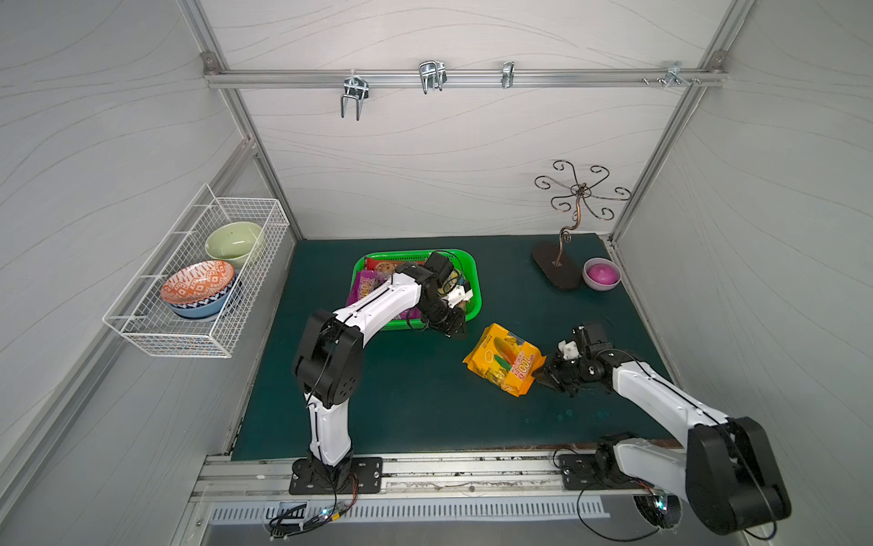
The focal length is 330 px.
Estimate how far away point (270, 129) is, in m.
0.947
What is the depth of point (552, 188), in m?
0.914
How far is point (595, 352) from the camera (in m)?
0.699
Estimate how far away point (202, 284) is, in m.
0.653
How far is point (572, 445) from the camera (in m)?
0.796
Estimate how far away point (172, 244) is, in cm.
66.9
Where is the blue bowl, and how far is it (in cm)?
(209, 305), 58.1 cm
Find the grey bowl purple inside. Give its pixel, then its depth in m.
(599, 274), 1.049 m
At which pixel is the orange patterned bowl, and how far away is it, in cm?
(195, 280), 64.8 cm
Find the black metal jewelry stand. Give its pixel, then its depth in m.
(564, 202), 0.861 m
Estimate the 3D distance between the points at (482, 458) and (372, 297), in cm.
49.6
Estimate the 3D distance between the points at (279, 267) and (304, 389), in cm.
72.1
